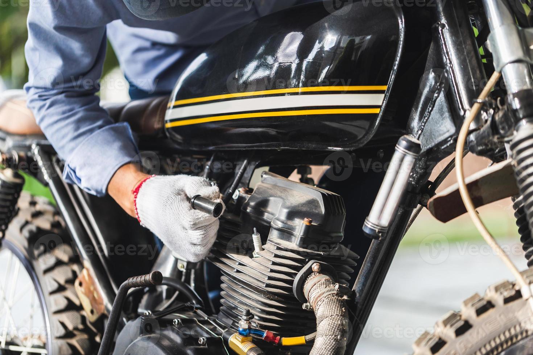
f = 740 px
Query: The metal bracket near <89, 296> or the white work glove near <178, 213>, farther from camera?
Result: The metal bracket
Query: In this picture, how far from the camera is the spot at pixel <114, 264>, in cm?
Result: 126.1 cm
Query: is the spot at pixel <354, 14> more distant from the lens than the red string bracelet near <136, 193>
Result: No
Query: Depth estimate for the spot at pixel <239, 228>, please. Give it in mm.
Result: 1038 mm
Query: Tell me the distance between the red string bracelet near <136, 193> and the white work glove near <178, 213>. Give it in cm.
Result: 9.3 cm
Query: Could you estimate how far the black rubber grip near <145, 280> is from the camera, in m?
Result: 0.999 m
